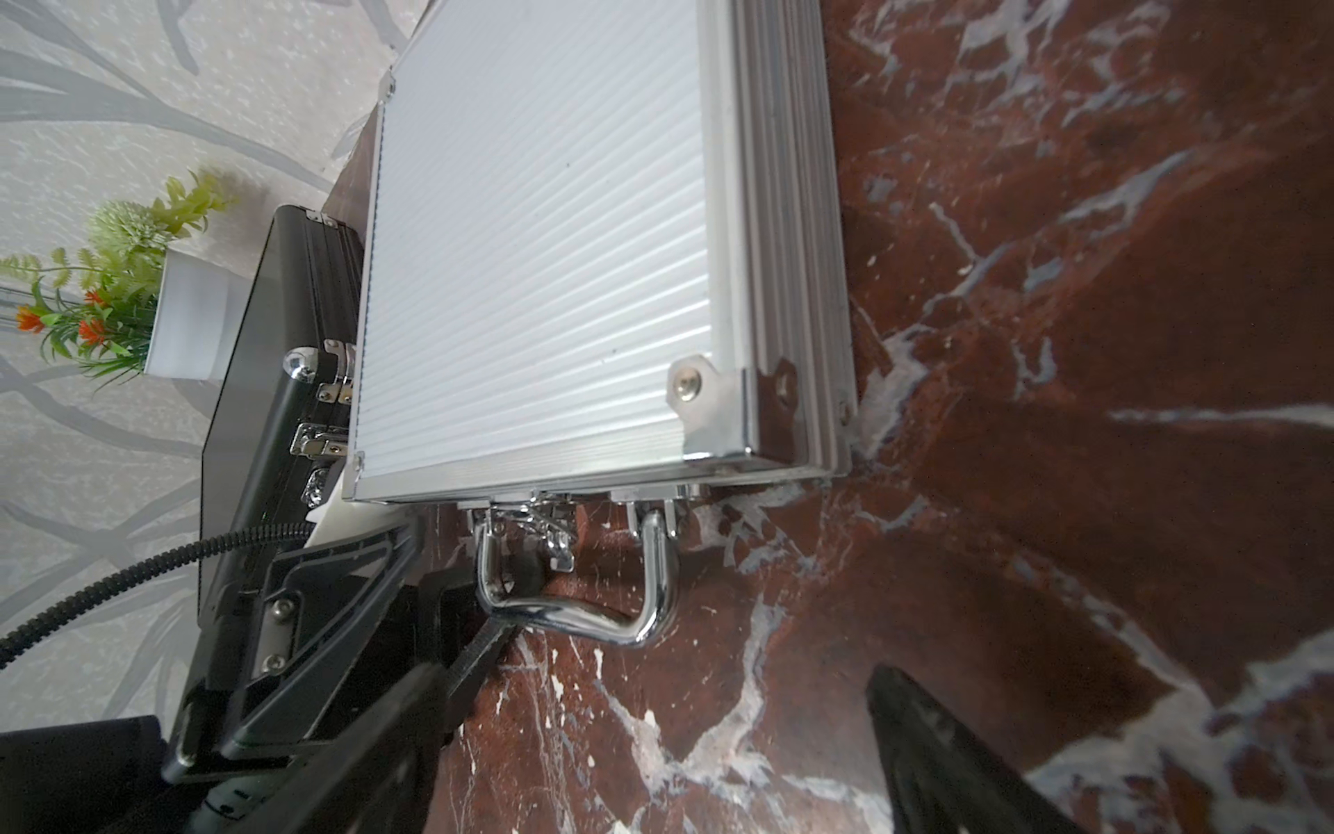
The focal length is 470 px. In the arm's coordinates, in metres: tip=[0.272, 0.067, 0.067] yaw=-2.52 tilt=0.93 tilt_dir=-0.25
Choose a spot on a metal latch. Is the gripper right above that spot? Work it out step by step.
Metal latch: pixel (317, 441)
Where the gripper would land: (784, 637)
Gap right in the picture ≈ -0.308 m
Gap up in the picture ≈ 0.079 m
Picture right, in the arm's axes = (cos(yaw), sin(yaw)) = (cos(-2.52), sin(-2.52)) = (-0.813, -0.582)
Picture up, in the arm's axes = (-sin(yaw), cos(yaw)) = (0.582, -0.813)
Move = gap right × picture right + gap up × picture up = -0.308 × (-0.813, -0.582) + 0.079 × (0.582, -0.813) = (0.296, 0.115) m
New position = tip + move = (0.272, 0.067) + (0.296, 0.115) = (0.568, 0.182) m
Distance to move = √(0.296² + 0.115²) = 0.318 m
Lined up (within 0.02 m)? 0.318 ≥ 0.02, so no
